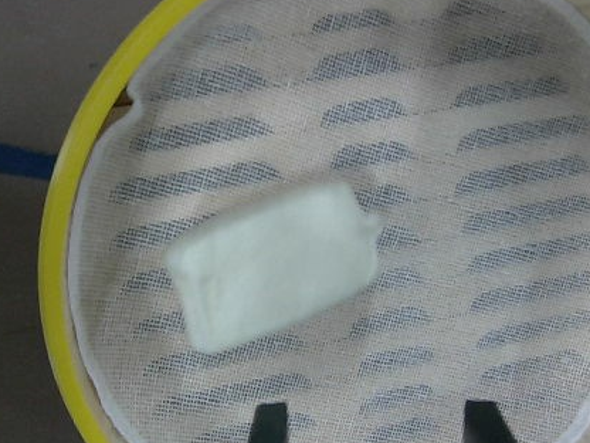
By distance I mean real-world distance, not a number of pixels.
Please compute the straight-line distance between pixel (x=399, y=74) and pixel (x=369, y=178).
Roughly 0.038 meters.
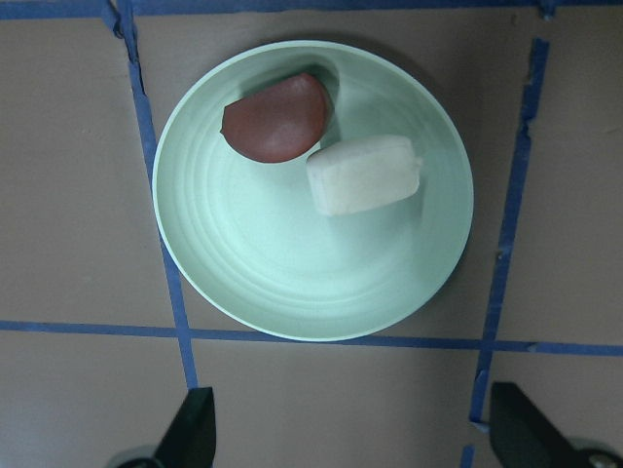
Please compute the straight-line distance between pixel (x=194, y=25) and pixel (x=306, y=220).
Roughly 0.137 meters.
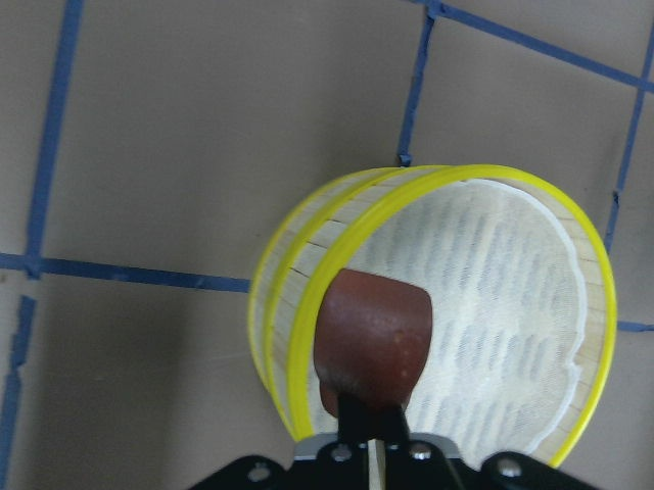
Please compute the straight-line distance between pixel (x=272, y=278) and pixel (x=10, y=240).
Roughly 0.165 meters.
